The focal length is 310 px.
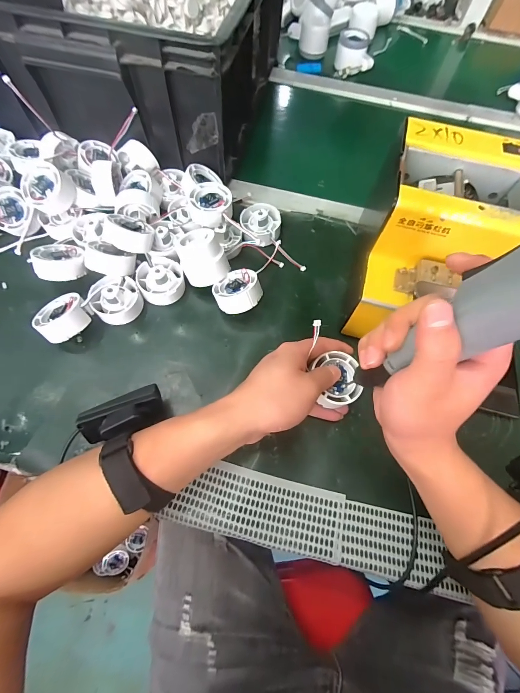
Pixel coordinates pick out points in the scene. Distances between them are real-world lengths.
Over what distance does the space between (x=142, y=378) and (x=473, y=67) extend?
1.07 metres

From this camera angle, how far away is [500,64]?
2.469ft

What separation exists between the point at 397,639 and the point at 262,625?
18.2 cm

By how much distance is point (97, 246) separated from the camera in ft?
1.20

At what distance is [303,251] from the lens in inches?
16.37

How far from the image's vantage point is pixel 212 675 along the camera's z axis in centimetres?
34.4

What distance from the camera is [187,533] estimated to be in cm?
37.8

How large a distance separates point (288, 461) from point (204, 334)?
0.550 ft

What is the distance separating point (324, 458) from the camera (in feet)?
1.01

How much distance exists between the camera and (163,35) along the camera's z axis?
12.21 inches

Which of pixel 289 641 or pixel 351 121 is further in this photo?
pixel 351 121

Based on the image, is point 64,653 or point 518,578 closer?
point 518,578

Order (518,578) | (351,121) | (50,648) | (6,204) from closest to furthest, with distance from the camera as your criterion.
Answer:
(518,578) → (6,204) → (50,648) → (351,121)

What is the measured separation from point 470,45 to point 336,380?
3.222 feet

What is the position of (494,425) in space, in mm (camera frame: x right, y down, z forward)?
(250, 84, 330)

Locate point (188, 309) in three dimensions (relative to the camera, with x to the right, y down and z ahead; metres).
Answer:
(-0.088, -0.045, 0.380)

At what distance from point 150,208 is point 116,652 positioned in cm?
112.1

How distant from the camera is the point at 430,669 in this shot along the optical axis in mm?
393

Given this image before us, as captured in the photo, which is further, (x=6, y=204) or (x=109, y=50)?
(x=6, y=204)

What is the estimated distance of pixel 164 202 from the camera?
426 millimetres

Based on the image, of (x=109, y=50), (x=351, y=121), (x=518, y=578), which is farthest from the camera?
(x=351, y=121)

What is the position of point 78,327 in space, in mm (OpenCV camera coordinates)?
(-191, -20, 326)
